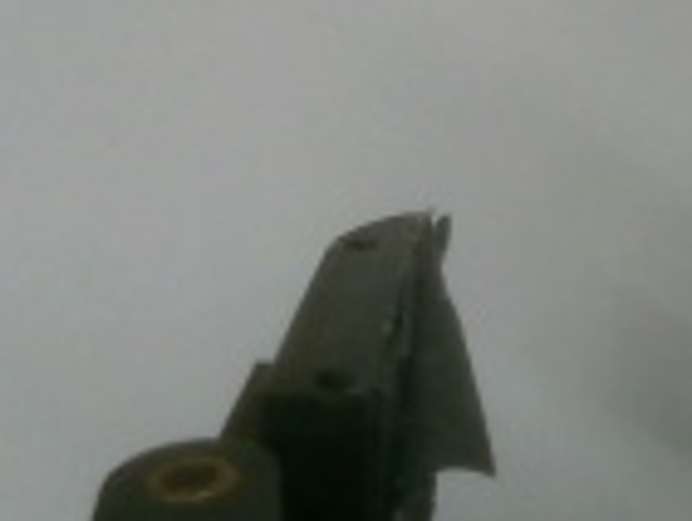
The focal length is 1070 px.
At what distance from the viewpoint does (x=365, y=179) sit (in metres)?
0.156

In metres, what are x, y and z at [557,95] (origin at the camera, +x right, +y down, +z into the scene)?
(0.030, -0.024, 0.150)

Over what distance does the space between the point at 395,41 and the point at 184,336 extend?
0.174 feet

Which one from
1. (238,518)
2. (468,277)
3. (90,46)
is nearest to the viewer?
(238,518)

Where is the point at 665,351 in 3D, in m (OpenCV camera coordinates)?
(0.043, 0.012, 0.139)

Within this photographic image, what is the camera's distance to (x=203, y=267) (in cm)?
16.1

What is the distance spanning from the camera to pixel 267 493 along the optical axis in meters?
0.070

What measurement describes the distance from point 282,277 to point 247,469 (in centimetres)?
8.5

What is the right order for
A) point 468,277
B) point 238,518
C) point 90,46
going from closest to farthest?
point 238,518, point 468,277, point 90,46

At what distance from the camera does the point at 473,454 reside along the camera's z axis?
0.141 m

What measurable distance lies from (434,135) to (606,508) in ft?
0.188

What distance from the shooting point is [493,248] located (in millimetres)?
149

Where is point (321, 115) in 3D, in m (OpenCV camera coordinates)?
(-0.003, -0.022, 0.160)

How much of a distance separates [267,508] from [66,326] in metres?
0.104

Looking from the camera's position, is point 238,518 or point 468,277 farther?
point 468,277

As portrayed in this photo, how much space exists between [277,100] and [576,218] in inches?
1.92

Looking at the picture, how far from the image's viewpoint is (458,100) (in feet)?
0.507

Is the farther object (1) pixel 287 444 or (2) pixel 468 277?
(2) pixel 468 277

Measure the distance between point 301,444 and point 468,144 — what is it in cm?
8.6

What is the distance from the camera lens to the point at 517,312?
146 millimetres

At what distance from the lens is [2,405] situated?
0.545 ft

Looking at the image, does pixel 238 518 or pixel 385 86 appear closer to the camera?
pixel 238 518

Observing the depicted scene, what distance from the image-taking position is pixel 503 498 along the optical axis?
0.142 metres
